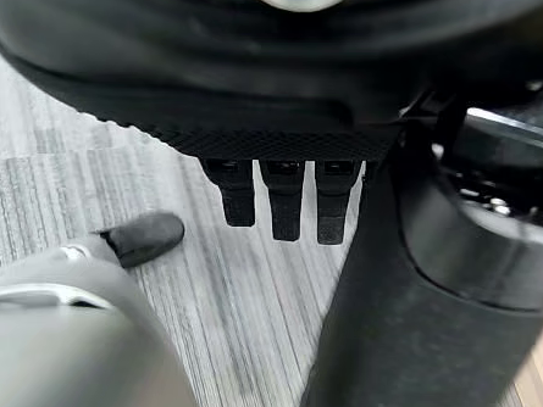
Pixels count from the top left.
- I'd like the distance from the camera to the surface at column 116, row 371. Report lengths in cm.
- 13.4 centimeters
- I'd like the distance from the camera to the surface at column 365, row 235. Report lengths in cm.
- 6.5 centimeters
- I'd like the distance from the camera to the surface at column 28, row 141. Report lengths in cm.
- 60.9 centimeters
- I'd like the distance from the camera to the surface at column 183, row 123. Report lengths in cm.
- 6.7 centimeters
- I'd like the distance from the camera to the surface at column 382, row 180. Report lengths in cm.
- 6.3 centimeters
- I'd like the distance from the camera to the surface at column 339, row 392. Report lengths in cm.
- 7.4 centimeters
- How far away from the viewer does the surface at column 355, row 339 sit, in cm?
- 6.7 centimeters
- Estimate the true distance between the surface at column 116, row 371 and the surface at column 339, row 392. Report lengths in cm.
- 9.3 centimeters
